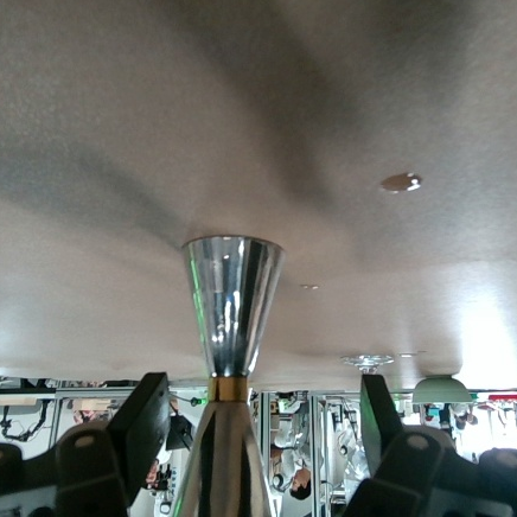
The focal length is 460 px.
> Before grasping, in my camera's picture, do I need to go up or down to point straight at the jigger at pixel (231, 304)?
Direction: up.
> So is the jigger at pixel (231, 304) left of the fingers, or right of them?
My answer: left.
